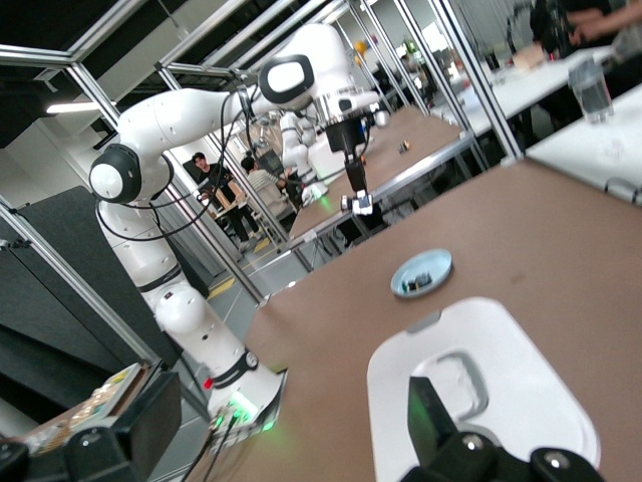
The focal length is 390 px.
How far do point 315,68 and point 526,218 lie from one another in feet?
2.226

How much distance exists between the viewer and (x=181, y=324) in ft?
2.824

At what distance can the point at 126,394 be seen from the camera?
1.606 m

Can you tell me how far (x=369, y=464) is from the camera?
2.193 feet

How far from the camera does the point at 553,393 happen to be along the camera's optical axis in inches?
16.37

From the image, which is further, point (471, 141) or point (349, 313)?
point (471, 141)

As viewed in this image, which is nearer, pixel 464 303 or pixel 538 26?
pixel 464 303

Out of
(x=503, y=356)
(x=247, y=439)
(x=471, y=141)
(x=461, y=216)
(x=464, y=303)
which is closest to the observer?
(x=503, y=356)

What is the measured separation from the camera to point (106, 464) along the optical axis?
0.091 m

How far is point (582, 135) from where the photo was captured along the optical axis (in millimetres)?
1223

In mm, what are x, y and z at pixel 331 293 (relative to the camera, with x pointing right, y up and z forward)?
(28, -175, 1340)

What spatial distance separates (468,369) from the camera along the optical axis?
0.513m

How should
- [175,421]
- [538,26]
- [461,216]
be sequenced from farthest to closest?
[538,26] → [461,216] → [175,421]

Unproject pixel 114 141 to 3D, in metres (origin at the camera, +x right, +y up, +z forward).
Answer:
(-0.416, 0.203, 0.769)

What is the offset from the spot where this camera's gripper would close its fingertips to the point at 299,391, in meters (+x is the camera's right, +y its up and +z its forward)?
(-0.049, -0.311, 0.805)

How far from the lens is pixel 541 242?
898 mm

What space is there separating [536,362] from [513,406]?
0.065 m

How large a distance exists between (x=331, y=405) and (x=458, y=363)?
0.412 meters

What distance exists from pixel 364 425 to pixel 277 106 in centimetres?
64.4

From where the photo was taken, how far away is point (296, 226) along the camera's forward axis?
2519 millimetres

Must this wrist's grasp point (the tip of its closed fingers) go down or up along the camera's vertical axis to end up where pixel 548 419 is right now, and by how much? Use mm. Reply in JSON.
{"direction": "down", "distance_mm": 123}

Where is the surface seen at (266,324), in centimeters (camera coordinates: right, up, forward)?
(-21.1, -30.4, 143.9)

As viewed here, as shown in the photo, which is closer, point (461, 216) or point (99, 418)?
point (461, 216)

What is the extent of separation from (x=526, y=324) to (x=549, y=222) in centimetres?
34.6

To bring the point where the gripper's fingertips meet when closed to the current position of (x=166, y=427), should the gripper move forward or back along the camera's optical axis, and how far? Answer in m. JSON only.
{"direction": "back", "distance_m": 0.029}

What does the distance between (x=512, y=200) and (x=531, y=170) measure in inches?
6.84

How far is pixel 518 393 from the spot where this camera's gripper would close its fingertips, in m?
0.380
